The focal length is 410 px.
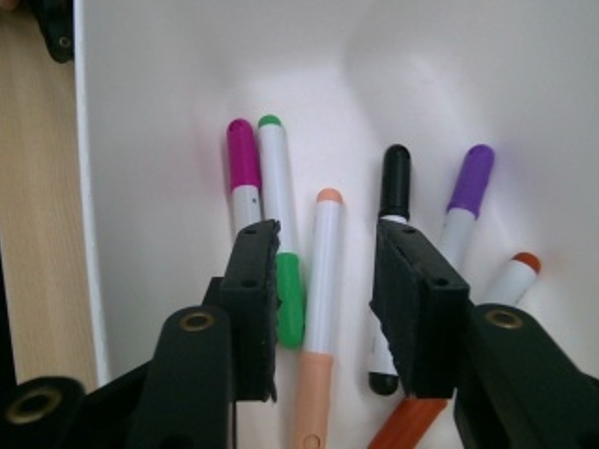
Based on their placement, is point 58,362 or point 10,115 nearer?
point 58,362

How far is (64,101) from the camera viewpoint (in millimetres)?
268

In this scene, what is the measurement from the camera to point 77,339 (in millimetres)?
217

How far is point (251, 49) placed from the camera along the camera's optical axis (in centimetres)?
24.2

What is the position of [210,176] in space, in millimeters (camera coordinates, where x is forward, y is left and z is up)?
(228, 50, 27)

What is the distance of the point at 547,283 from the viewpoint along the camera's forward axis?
0.715 feet

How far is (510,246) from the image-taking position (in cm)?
22.8

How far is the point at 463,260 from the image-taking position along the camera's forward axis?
0.722 feet

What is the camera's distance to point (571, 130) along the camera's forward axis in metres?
0.188

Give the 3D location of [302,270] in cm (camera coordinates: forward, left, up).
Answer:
(22.3, -0.1, -2.5)

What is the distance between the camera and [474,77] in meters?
0.242

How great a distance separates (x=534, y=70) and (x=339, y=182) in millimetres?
113

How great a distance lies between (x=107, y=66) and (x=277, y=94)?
0.161 metres

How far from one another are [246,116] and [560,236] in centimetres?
18.8

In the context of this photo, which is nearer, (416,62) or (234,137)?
(234,137)

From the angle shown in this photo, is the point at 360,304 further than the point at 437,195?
No

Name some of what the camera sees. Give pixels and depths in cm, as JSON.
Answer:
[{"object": "black marker", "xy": [397, 184], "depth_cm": 22.8}, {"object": "green marker", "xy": [277, 197], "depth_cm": 23.0}, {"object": "peach marker", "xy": [322, 281], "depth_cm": 21.4}]

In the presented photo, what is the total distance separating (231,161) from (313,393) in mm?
132
